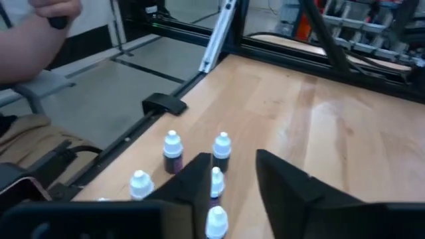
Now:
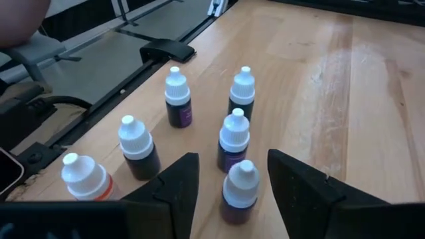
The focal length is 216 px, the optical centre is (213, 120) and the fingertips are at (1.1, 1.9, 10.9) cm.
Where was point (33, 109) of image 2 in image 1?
[62, 157]
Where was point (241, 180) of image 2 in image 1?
[215, 220]
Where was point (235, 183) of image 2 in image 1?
[211, 222]
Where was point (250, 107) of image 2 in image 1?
[227, 160]
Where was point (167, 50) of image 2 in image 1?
[164, 104]
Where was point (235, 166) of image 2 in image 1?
[211, 210]
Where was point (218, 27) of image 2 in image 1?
[207, 83]
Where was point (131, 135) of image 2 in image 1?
[140, 185]
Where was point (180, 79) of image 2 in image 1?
[175, 140]
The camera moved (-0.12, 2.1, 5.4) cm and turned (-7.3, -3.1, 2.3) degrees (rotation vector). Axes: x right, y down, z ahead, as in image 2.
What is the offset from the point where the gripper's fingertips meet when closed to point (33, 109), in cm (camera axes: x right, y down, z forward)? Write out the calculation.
Same point in image 1: (62, 157)
Lens distortion: small
Corrected for the turn = (62, 157) rotated by (7.3, 3.1, -2.3) degrees = (82, 134)
Disparity in x = 82 - 33 = 49 px
Pixels from centre = 82 - 213 = -131 px
Depth = (focal length * move right - pixels from centre * move ahead) / disparity = (216 * (-0.12) - (-131) * 5.4) / 49 = (-25.92 - (-707.4)) / 49 = 681.48 / 49 = 13.9 cm
Right of the camera = (x - centre x) * depth / focal length = (33 - 213) * 13.9 / 216 = -11.6 cm
Down from the camera = (y - centre y) * depth / focal length = (109 - 120) * 13.9 / 216 = -0.7 cm
Offset = (right, down, depth) - fingertips = (-11.6, -0.7, 13.9) - (1.1, 1.9, 10.9) = (-12.7, -2.6, 3.0) cm
Between the fingers? no
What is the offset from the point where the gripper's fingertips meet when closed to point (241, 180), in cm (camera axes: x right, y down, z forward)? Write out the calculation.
Same point in image 1: (215, 220)
Lens distortion: small, but the parallax is too slight for a reliable depth
Estimated depth ~ 9.5 cm
Right of the camera = (x - centre x) * depth / focal length = (241 - 213) * 9.5 / 216 = 1.2 cm
Down from the camera = (y - centre y) * depth / focal length = (180 - 120) * 9.5 / 216 = 2.6 cm
Offset = (right, down, depth) - fingertips = (1.2, 2.6, 9.5) - (1.1, 1.9, 10.9) = (0.1, 0.7, -1.4) cm
Between the fingers? yes
